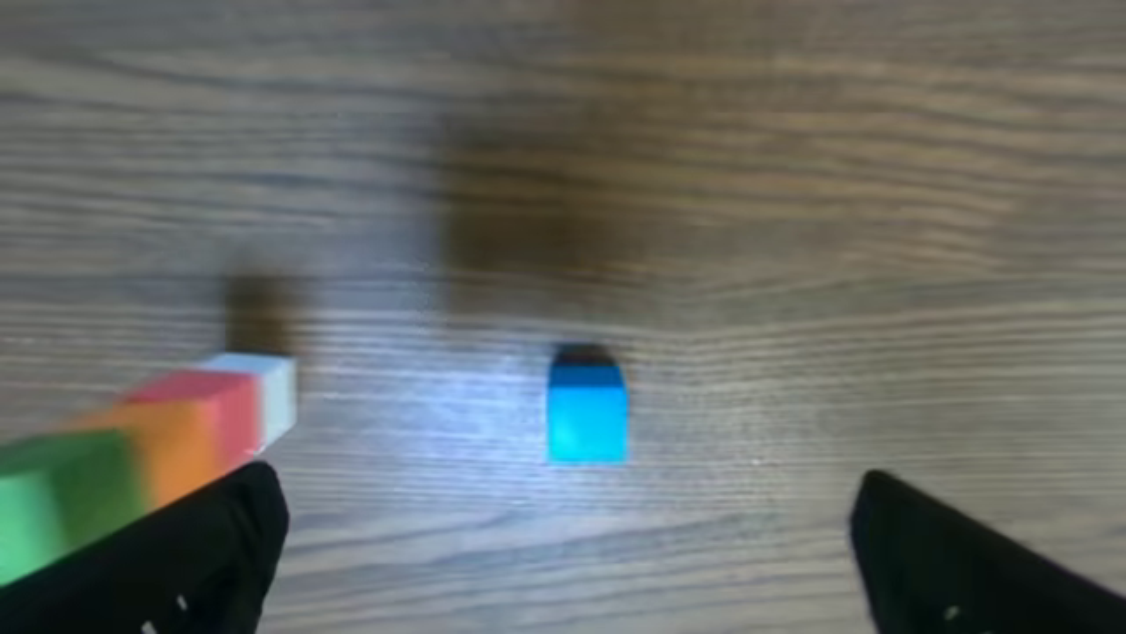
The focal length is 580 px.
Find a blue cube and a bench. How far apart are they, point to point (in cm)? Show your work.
Blue cube: pixel (586, 418), depth ~ 18.6 cm
Bench: pixel (845, 159), depth ~ 19.8 cm
Difference in the image plane ~ 12.5 cm
Depth difference = 19.8 - 18.6 = 1.2 cm
Distance = sqrt(difference in the image plane**2 + depth difference**2) = sqrt(12.5**2 + 1.2**2) = 12.6 cm
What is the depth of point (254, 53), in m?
0.192
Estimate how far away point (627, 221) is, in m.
0.201
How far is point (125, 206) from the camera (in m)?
0.200
